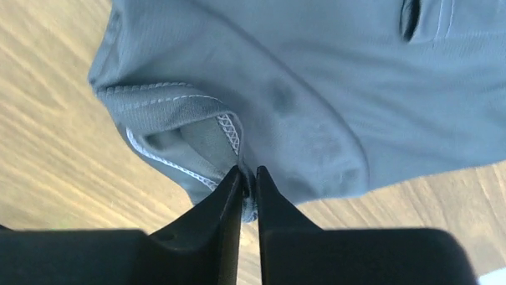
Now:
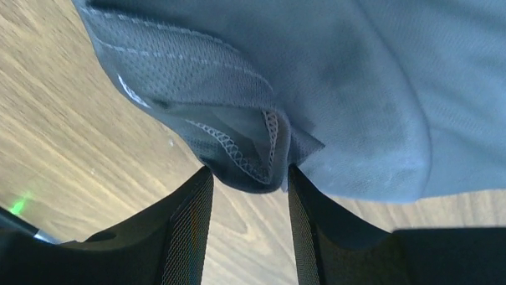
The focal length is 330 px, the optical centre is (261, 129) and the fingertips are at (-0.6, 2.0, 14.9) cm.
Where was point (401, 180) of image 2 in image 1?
[349, 178]
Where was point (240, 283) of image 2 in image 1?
[245, 284]
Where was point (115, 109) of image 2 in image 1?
[125, 155]
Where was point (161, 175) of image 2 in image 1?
[165, 200]
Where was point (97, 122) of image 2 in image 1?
[112, 166]
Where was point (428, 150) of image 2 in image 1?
[361, 153]
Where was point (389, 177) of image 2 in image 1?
[339, 177]
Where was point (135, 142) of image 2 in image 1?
[143, 177]
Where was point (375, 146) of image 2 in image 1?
[323, 155]
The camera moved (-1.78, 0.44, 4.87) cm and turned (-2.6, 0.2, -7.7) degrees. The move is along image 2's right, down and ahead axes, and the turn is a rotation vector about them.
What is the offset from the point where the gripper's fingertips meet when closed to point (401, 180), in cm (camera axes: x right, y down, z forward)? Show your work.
Same point in image 1: (349, 178)
Lens distortion: small
With the camera's turn undone = (349, 178) rotated by (2.6, -0.2, 7.7) degrees = (341, 174)
Parallax in x = 341 − 401 = -60 px
Pixels from centre = 341 − 261 = 80 px
Depth = (focal length × move right − pixels from centre × move ahead) ÷ parallax = (330 × (-1.78) − 80 × 4.87) ÷ (-60) = (-587.4 − 389.6) ÷ (-60) = -977 ÷ (-60) = 16.3 cm
Right of the camera = (x − centre x) × depth ÷ focal length = (401 − 261) × 16.3 ÷ 330 = 6.9 cm
Down from the camera = (y − centre y) × depth ÷ focal length = (180 − 129) × 16.3 ÷ 330 = 2.5 cm
Offset = (right, down, depth) − fingertips = (6.9, 2.5, 16.3) − (-0.6, 2.0, 14.9) = (7.5, 0.5, 1.4) cm
Between the fingers? no
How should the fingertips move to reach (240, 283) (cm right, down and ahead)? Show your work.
Same point in image 1: (245, 284)
Lens distortion: small
With the camera's turn undone = (245, 284) rotated by (2.6, -0.2, 7.7) degrees = (225, 263)
Parallax in y = 263 − 283 = -20 px
Pixels from centre = 263 − 129 = 134 px
Depth = (focal length × move down − pixels from centre × move ahead) ÷ parallax = (330 × 0.44 − 134 × 4.87) ÷ (-20) = (145.2 − 652.58) ÷ (-20) = -507.38 ÷ (-20) = 25.4 cm
Right of the camera = (x − centre x) × depth ÷ focal length = (240 − 261) × 25.4 ÷ 330 = -1.6 cm
Down from the camera = (y − centre y) × depth ÷ focal length = (283 − 129) × 25.4 ÷ 330 = 11.9 cm
Offset = (right, down, depth) − fingertips = (-1.6, 11.9, 25.4) − (-0.6, 2.0, 14.9) = (-1.0, 9.9, 10.5) cm
Between the fingers? no
